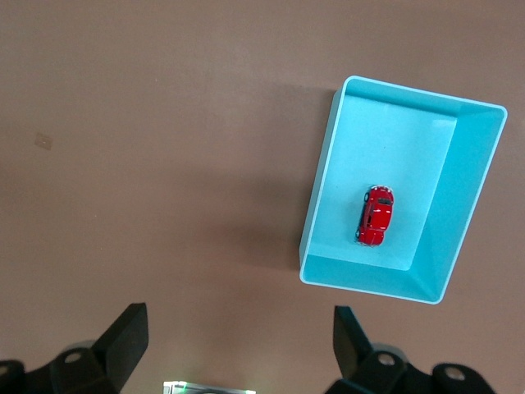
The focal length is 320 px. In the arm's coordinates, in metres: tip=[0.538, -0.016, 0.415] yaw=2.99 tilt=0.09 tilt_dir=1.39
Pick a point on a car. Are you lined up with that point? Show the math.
Car: pixel (376, 217)
Spot straight below the gripper: (256, 184)
Error right in the image ≈ 0.208 m
Error up in the image ≈ -0.055 m
Image right, in the arm's axes = (cos(yaw), sin(yaw)) = (cos(2.99), sin(2.99)) = (-0.989, 0.151)
Image up, in the arm's axes = (-sin(yaw), cos(yaw)) = (-0.151, -0.989)
Move = error right × image right + error up × image up = 0.208 × (-0.989, 0.151) + (-0.055) × (-0.151, -0.989) = (-0.197, 0.086) m
Goal = tip + move = (0.538, -0.016) + (-0.197, 0.086) = (0.341, 0.070) m
Length of the move = √((-0.197)² + 0.086²) = 0.215 m
Lined up (within 0.02 m)? 0.215 ≥ 0.02, so no
